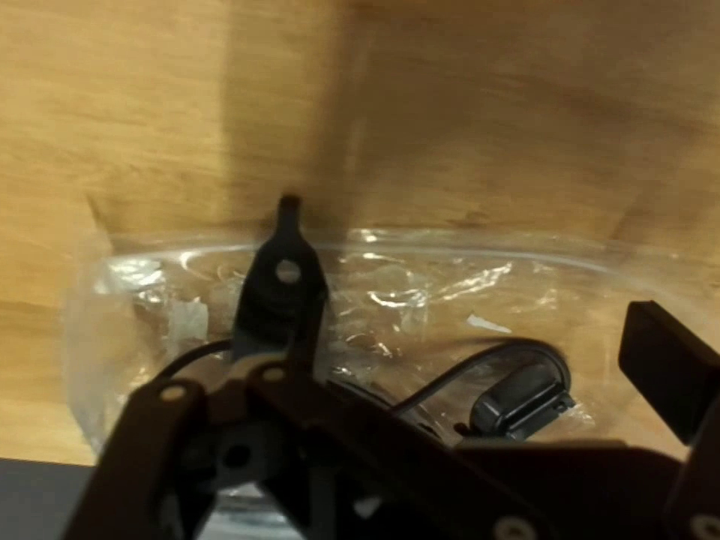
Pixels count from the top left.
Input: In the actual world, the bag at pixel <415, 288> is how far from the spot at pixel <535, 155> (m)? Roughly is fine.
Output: Estimated: 0.06 m.
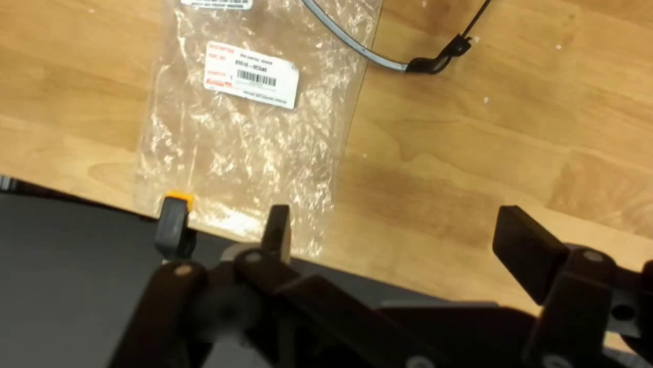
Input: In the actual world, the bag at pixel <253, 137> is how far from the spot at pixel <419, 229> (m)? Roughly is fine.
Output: Estimated: 0.23 m.
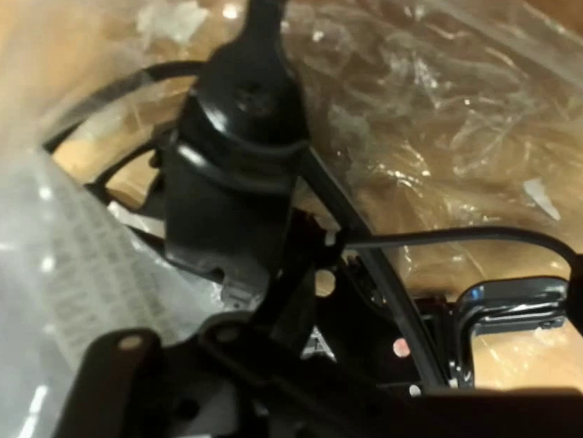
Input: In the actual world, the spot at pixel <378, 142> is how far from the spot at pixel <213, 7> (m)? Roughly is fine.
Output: Estimated: 0.06 m.
